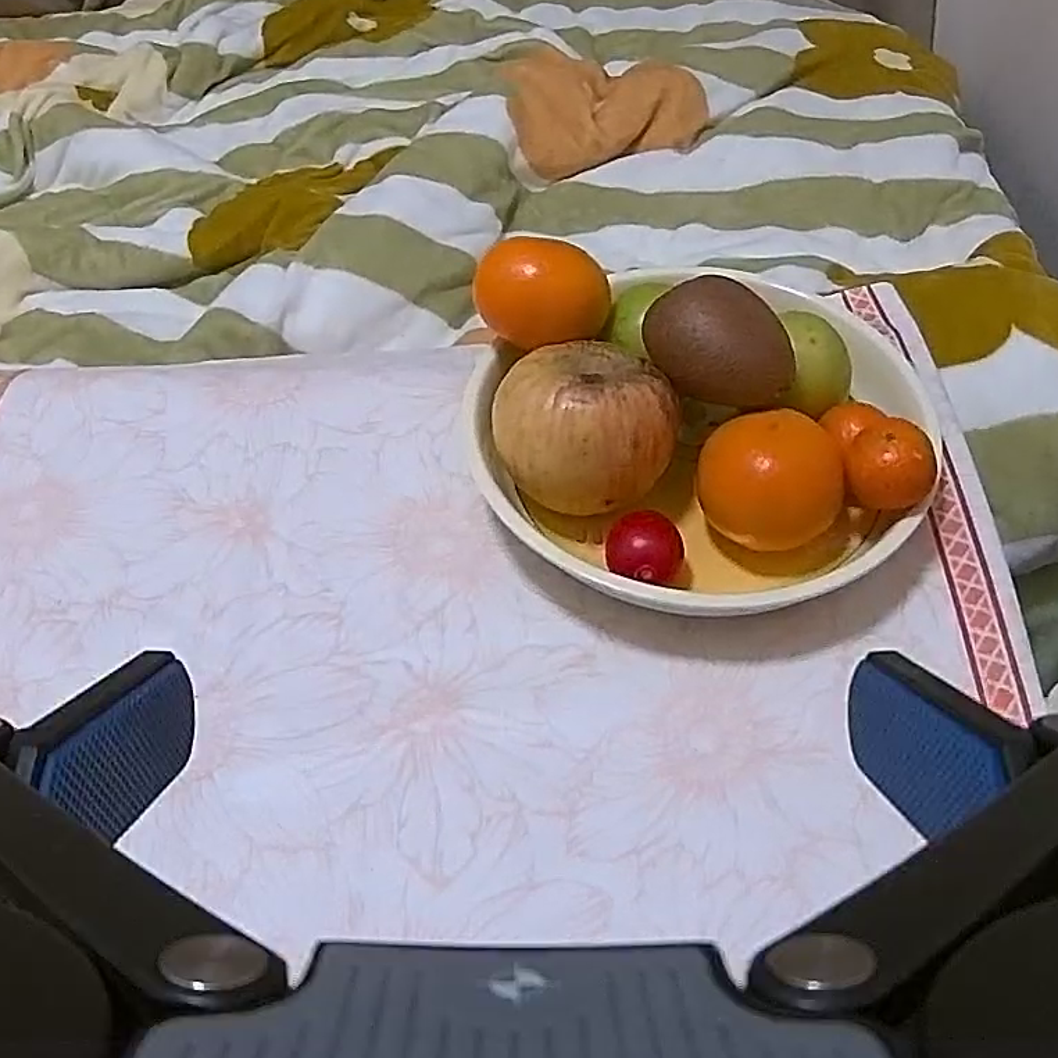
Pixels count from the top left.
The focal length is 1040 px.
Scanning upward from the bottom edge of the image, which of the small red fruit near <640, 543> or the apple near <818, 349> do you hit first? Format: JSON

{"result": "the small red fruit"}

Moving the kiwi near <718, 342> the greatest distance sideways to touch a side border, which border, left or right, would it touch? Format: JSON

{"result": "left"}

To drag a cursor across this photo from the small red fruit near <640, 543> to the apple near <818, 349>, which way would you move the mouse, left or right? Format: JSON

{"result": "right"}

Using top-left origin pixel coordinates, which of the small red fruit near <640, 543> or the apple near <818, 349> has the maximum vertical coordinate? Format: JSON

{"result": "the small red fruit"}

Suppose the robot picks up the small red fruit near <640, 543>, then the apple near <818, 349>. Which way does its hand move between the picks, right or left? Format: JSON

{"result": "right"}

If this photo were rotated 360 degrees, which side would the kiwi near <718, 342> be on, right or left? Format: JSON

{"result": "right"}

